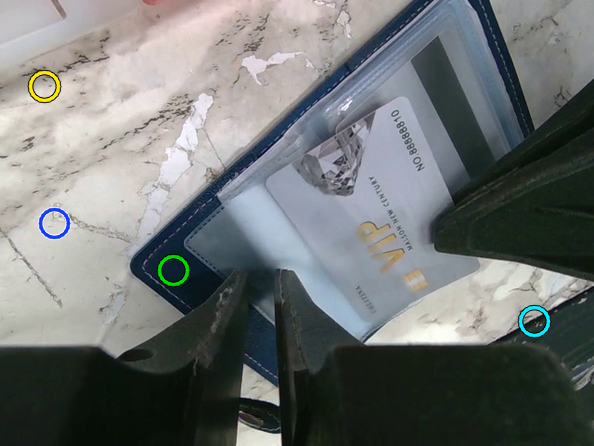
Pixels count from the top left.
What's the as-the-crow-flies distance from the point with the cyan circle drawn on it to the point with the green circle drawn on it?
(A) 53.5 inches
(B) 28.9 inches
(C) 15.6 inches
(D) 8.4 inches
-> (D) 8.4 inches
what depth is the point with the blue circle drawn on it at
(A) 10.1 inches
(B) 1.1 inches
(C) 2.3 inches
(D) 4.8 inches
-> (D) 4.8 inches
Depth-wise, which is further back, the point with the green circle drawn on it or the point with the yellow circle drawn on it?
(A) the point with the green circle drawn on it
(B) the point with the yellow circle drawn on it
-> (A) the point with the green circle drawn on it
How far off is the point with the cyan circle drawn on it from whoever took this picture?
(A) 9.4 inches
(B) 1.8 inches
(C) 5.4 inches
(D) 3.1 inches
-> (A) 9.4 inches
